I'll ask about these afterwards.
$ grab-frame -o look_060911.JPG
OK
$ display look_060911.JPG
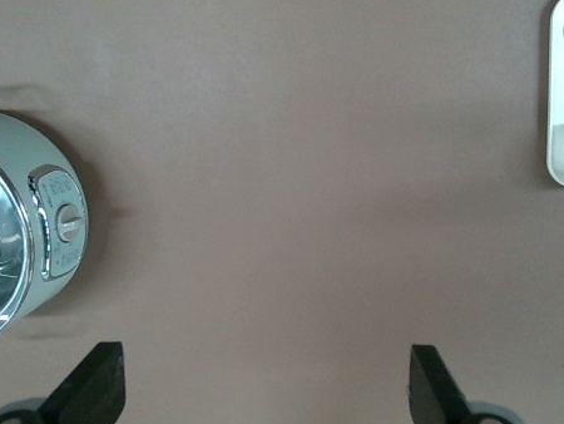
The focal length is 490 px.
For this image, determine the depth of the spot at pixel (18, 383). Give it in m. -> 0.671 m
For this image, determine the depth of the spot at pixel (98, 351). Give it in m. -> 0.146 m
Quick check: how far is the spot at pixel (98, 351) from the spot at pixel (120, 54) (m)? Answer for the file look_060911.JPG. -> 0.490 m
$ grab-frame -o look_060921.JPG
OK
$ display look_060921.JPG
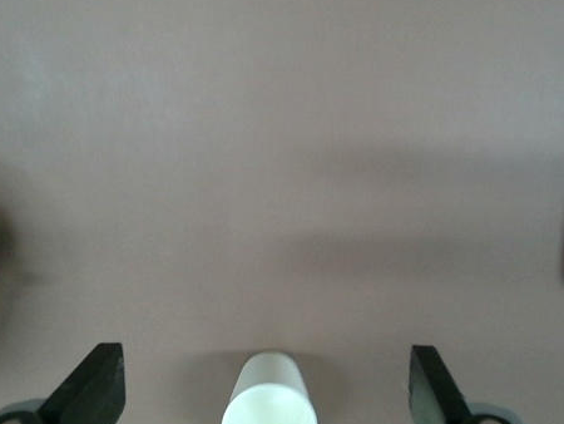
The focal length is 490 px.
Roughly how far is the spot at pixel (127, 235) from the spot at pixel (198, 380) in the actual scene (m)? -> 0.156 m
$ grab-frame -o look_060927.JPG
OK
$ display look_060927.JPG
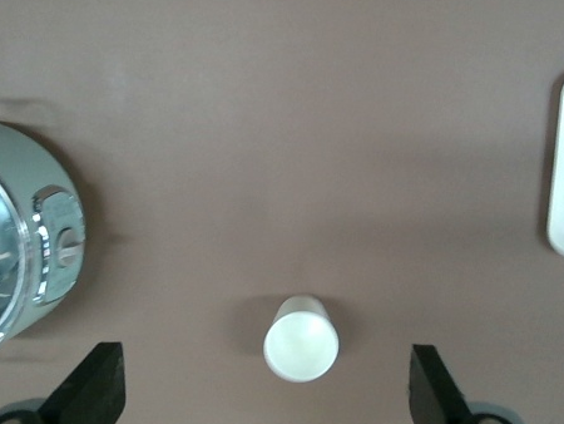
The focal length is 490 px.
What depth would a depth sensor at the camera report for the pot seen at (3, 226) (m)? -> 0.494 m
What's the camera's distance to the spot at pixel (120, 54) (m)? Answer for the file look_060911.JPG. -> 0.561 m
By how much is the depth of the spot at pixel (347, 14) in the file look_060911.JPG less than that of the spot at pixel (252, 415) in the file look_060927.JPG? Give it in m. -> 0.096 m
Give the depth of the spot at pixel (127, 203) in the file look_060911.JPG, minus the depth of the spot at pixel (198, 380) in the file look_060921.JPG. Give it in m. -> 0.124 m
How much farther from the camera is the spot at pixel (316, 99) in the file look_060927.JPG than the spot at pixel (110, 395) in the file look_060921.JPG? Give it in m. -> 0.409 m
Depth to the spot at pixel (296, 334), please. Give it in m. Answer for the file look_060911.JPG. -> 0.627 m
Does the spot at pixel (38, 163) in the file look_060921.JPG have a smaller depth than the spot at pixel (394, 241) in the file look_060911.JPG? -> Yes
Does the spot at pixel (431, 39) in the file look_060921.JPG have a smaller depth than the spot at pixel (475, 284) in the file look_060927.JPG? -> Yes
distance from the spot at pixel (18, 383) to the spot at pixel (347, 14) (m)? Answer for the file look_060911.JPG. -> 0.637 m
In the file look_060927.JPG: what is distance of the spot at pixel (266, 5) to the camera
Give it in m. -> 0.538 m
